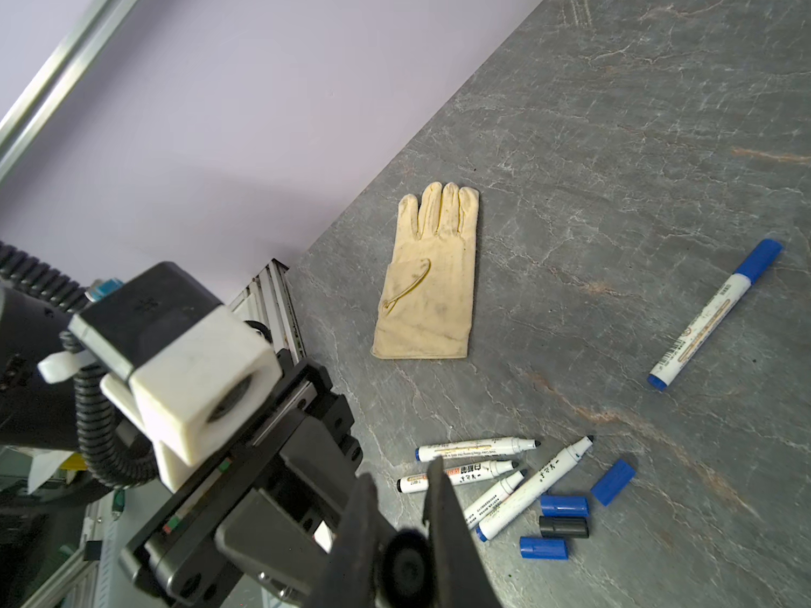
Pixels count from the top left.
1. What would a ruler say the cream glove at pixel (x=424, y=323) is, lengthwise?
9.1 inches.
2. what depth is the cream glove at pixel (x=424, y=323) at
17.3 inches.
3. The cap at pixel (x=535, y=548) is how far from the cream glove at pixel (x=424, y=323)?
9.1 inches.
